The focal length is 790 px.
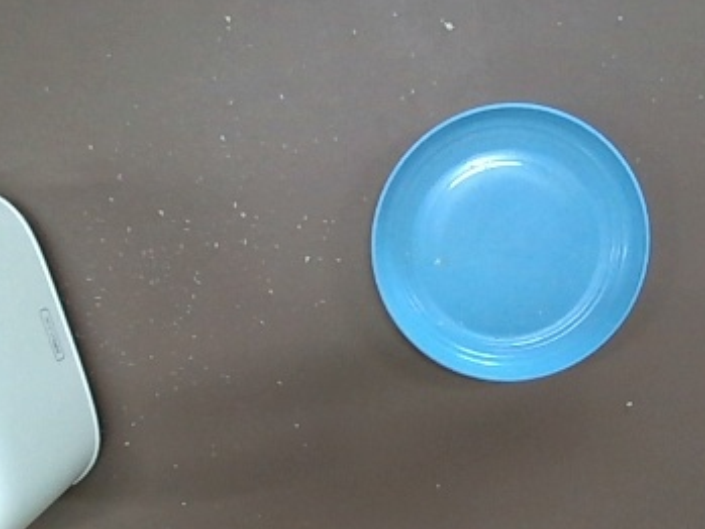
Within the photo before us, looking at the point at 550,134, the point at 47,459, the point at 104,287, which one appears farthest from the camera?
the point at 104,287

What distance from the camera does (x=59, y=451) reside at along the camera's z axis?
1.702 ft

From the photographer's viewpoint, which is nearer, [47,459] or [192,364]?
[47,459]

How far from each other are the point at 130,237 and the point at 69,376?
0.356 ft

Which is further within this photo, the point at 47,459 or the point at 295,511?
the point at 295,511

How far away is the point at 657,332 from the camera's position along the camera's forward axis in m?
0.579

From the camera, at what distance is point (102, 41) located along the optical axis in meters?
0.569

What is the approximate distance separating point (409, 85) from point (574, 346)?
0.223 m

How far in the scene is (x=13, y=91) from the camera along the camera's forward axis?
57.4 cm

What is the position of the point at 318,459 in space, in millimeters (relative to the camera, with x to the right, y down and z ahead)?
(-26, 150, 597)

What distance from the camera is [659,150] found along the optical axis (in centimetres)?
56.5

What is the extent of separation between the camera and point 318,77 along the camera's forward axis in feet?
1.861

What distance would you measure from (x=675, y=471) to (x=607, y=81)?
11.91 inches

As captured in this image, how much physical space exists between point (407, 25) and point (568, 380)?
11.30 inches

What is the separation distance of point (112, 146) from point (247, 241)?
0.117 meters

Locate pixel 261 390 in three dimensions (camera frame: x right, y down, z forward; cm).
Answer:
(-6.8, 9.6, 59.3)

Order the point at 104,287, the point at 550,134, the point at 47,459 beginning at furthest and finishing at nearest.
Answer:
the point at 104,287, the point at 550,134, the point at 47,459

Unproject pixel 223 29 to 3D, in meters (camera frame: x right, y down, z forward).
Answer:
(-0.090, -0.165, 0.566)

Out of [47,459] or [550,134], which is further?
[550,134]

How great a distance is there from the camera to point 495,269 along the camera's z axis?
0.569m

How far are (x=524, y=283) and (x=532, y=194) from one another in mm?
65

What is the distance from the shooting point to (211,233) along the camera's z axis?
0.581 m

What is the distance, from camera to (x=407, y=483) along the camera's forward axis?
597 millimetres
